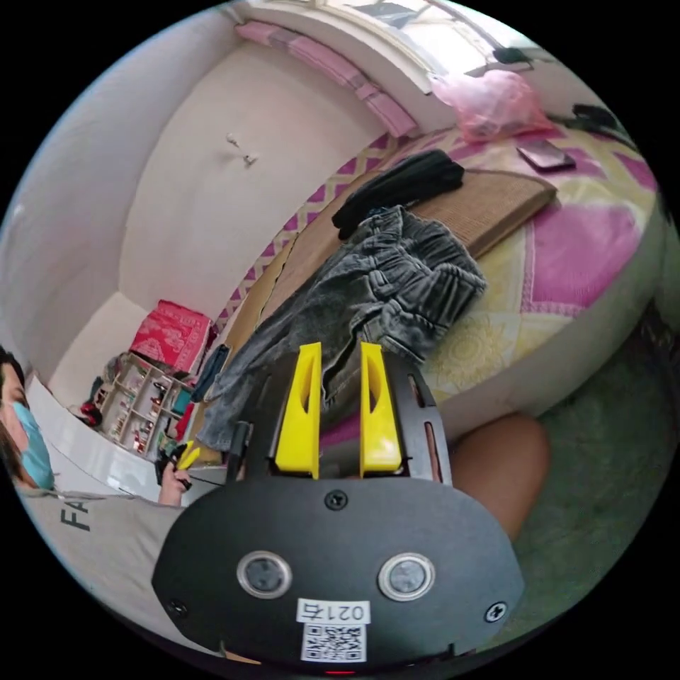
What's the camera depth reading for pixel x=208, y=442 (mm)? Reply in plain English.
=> Looks like 574 mm.
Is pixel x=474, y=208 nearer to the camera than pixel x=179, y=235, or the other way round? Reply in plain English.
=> Looks like pixel x=474, y=208.
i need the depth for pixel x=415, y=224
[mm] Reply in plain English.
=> Maybe 342 mm.
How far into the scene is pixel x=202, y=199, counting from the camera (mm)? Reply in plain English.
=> It's roughly 1494 mm from the lens.
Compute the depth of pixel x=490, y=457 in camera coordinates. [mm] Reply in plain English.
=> Close to 252 mm.
